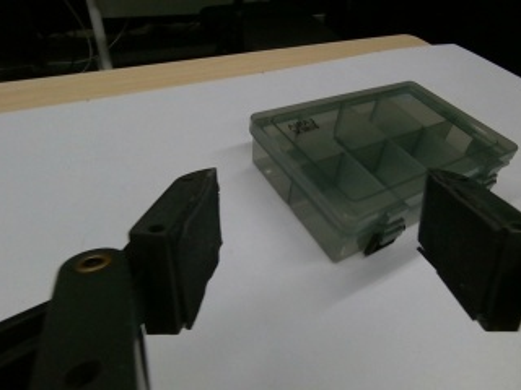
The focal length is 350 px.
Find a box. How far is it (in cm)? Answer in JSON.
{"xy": [350, 137], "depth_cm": 33.0}
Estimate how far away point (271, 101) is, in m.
0.40
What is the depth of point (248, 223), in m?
0.27
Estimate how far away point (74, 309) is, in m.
0.06
